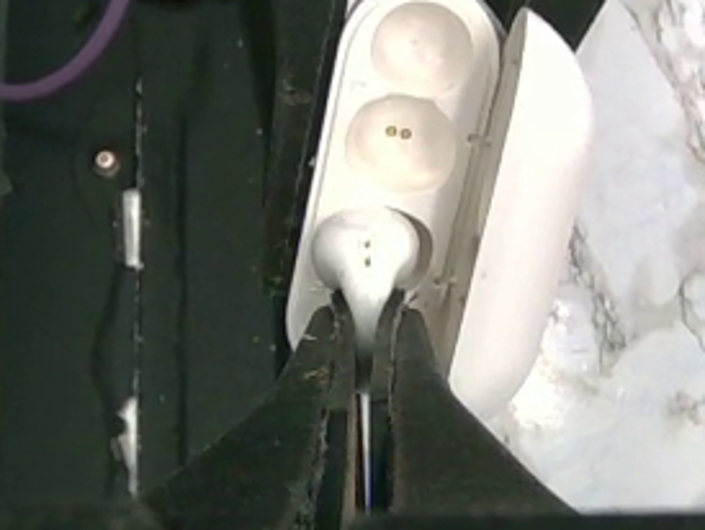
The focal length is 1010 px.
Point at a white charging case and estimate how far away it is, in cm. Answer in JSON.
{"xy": [487, 173], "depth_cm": 14.5}
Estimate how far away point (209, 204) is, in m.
0.460
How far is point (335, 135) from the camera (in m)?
0.151
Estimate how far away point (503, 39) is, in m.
0.150
